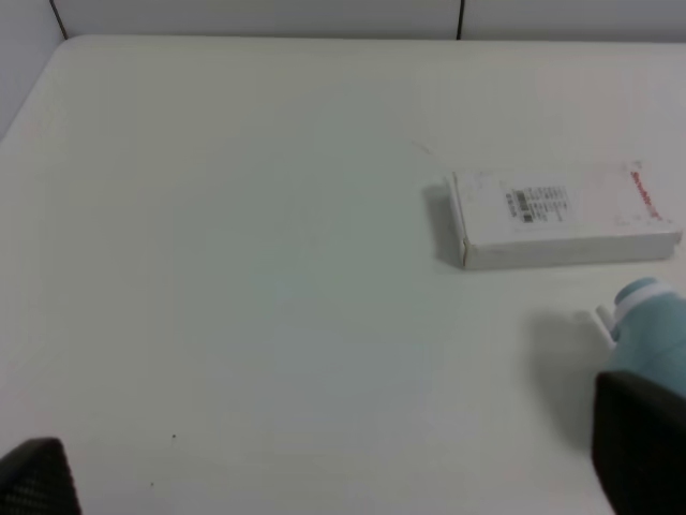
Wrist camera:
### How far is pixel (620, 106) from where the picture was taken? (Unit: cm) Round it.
58 cm

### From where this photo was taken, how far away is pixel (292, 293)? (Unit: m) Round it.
0.44 m

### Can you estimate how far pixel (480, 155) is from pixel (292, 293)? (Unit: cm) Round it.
21 cm

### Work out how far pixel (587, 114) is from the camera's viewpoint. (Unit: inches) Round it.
23 in

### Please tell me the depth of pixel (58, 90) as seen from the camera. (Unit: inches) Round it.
23 in

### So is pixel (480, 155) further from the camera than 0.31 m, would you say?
yes

